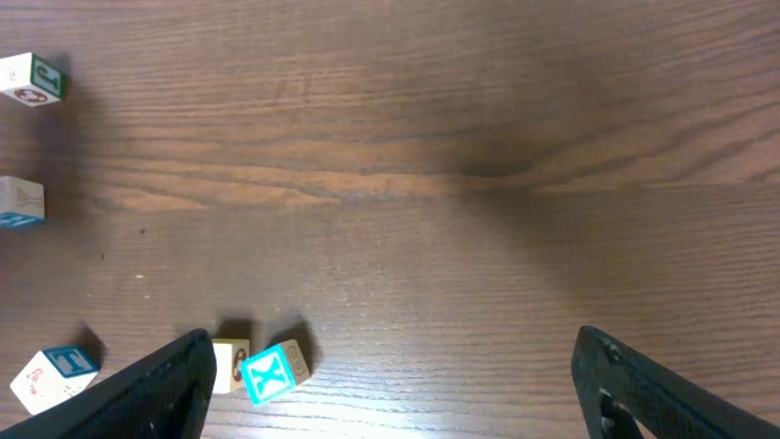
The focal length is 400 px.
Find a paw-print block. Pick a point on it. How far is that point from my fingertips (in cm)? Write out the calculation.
Where the fingertips would meet: at (385, 363), depth ≈ 9.5 cm
Paw-print block: at (274, 371), depth ≈ 24.6 cm
Ahead = object depth - fingertip depth = 24.6 - 9.5 = 15.1 cm
Right of the fingertips ≈ -7.0 cm
Down from the fingertips ≈ 6.1 cm
Total distance = √(ahead² + right² + down²) = √(15.1² + (-7.0)² + 6.1²) = 17.7 cm
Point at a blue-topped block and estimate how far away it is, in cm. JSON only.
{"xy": [68, 359], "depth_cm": 28.3}
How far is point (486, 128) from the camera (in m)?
0.296
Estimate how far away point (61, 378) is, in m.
0.267
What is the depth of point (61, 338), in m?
0.303
